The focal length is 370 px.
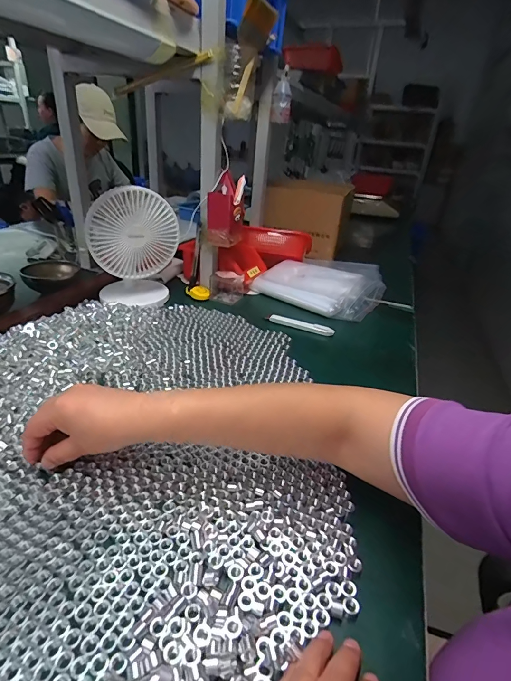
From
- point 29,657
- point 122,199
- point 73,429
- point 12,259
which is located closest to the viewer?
point 29,657

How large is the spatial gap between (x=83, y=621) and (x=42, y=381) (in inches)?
11.79

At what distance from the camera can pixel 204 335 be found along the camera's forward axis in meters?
0.64

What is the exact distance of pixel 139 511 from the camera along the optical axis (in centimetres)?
34.2

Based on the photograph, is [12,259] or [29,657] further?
[12,259]

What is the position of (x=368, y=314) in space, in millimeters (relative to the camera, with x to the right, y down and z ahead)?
(239, -56, 778)

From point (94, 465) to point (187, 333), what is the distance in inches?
11.59

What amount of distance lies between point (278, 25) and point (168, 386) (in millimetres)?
826

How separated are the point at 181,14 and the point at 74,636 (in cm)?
76.6

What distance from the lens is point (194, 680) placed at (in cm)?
23.3

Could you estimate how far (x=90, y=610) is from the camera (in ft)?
0.89

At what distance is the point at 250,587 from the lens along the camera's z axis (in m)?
0.29

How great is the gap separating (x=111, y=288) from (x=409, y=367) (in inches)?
23.89

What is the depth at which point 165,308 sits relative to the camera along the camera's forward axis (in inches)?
28.16

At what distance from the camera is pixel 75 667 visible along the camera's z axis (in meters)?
0.24

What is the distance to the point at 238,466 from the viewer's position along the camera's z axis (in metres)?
0.39

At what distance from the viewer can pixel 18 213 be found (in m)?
2.18

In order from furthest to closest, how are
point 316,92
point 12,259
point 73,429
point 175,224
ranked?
point 316,92
point 12,259
point 175,224
point 73,429

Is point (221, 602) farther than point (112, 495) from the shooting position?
No

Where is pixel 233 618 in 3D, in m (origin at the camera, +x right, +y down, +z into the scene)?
(-0.016, 0.201, 0.266)

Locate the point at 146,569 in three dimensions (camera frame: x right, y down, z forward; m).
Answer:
(-0.088, 0.186, 0.299)

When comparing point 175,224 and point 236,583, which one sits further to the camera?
point 175,224
